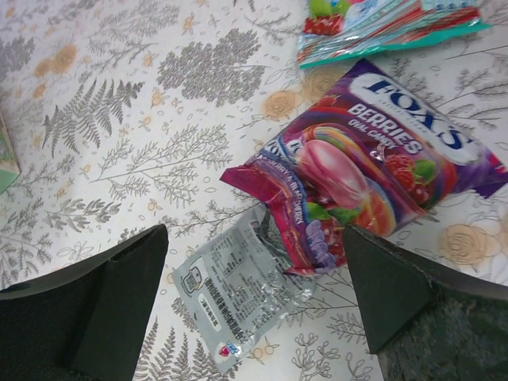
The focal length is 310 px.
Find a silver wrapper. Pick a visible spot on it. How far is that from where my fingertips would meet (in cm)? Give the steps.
Where the fingertips would meet: at (255, 232), depth ≈ 14.9 cm
Silver wrapper: at (238, 294), depth ≈ 23.0 cm
Ahead = object depth - fingertip depth = 23.0 - 14.9 = 8.1 cm
Right of the fingertips ≈ -1.3 cm
Down from the fingertips ≈ 5.6 cm
Total distance = sqrt(ahead^2 + right^2 + down^2) = sqrt(8.1^2 + (-1.3)^2 + 5.6^2) = 9.9 cm
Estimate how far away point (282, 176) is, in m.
0.231
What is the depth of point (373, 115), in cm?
19.6
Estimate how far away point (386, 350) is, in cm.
10.1
